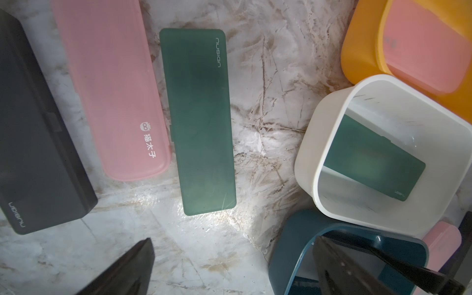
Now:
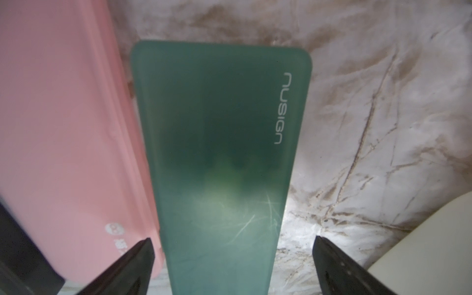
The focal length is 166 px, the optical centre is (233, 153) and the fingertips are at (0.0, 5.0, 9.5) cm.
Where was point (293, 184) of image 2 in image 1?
[237, 105]
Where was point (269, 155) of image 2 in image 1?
[216, 72]
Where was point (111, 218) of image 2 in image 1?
[143, 119]
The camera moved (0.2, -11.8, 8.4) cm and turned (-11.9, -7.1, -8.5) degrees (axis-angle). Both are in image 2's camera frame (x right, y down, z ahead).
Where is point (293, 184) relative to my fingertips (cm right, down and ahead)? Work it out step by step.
Match in image 1: (237, 105)
Lens distortion: small
With the camera's turn undone = (237, 105) rotated by (11.9, 7.1, 8.5) degrees = (270, 67)
Parallax in y = 67 - 184 = -117 px
Pixels from centre = 67 - 153 = -86 px
Depth = (focal length · move down - pixels from centre · move ahead) / parallax = (166 · (-11.8) - (-86) · 8.4) / (-117) = (-1958.8 - (-722.4)) / (-117) = -1236.4 / (-117) = 10.6 cm
Right of the camera = (x - centre x) · depth / focal length = (293 - 233) · 10.6 / 166 = 3.8 cm
Down from the camera = (y - centre y) · depth / focal length = (184 - 153) · 10.6 / 166 = 2.0 cm
From the fingertips = (right, down, depth) - fingertips = (3.8, 2.0, 10.6) - (0.0, 5.0, 9.5) = (3.8, -3.0, 1.1) cm
Between the fingers? no
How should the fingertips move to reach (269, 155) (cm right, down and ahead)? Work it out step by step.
Match in image 1: (216, 72)
Lens distortion: small, but non-square pixels can throw off triangulation
Depth by eye ≈ 7.6 cm
Right of the camera = (x - centre x) · depth / focal length = (269 - 233) · 7.6 / 166 = 1.6 cm
Down from the camera = (y - centre y) · depth / focal length = (155 - 153) · 7.6 / 166 = 0.1 cm
From the fingertips = (right, down, depth) - fingertips = (1.6, 0.1, 7.6) - (0.0, 5.0, 9.5) = (1.6, -4.9, -1.9) cm
Between the fingers? no
